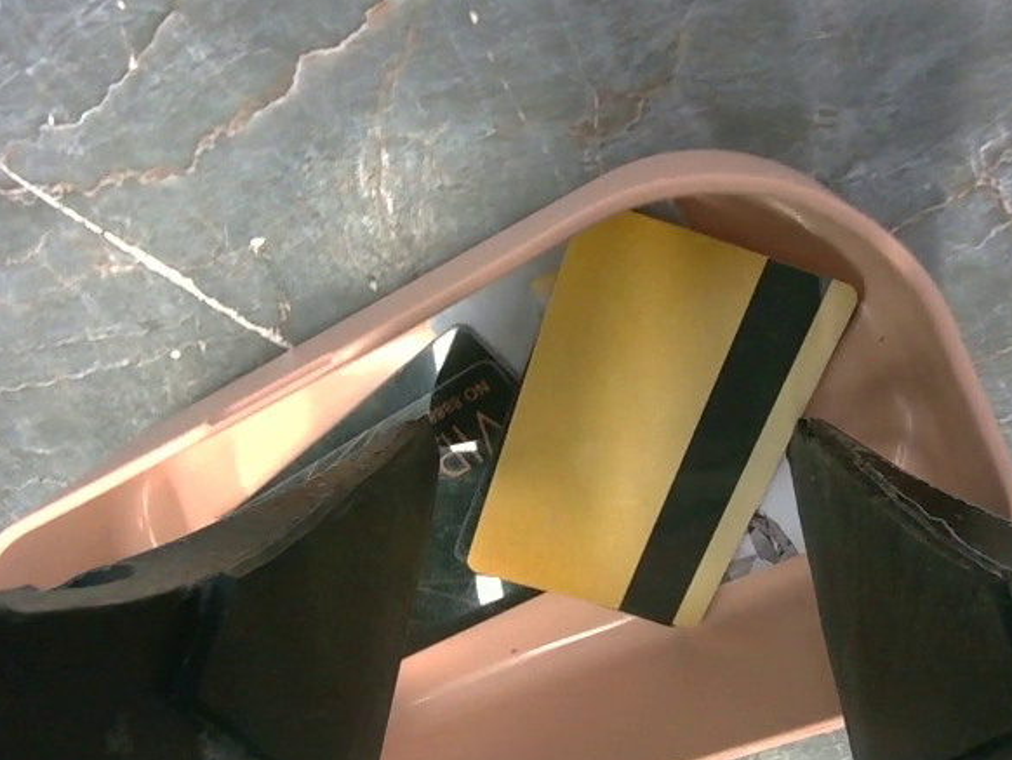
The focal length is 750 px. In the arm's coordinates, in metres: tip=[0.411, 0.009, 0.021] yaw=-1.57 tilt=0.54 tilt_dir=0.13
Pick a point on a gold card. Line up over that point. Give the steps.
Gold card: pixel (692, 331)
Going straight down, the gripper lands at: (612, 434)
Gap right in the image ≈ 0.015 m
Gap up in the image ≈ 0.022 m
Image right, in the arm's axes = (cos(yaw), sin(yaw)) = (cos(-1.57), sin(-1.57)) = (0.001, -1.000)
Image up, in the arm's axes = (-sin(yaw), cos(yaw)) = (1.000, 0.001)
Move = gap right × image right + gap up × image up = 0.015 × (0.001, -1.000) + 0.022 × (1.000, 0.001) = (0.022, -0.015) m
New position = tip + move = (0.411, 0.009) + (0.022, -0.015) = (0.433, -0.006) m
Distance to move = √(0.022² + (-0.015)²) = 0.027 m
Already lined up (within 0.02 m)? 0.027 ≥ 0.02, so no
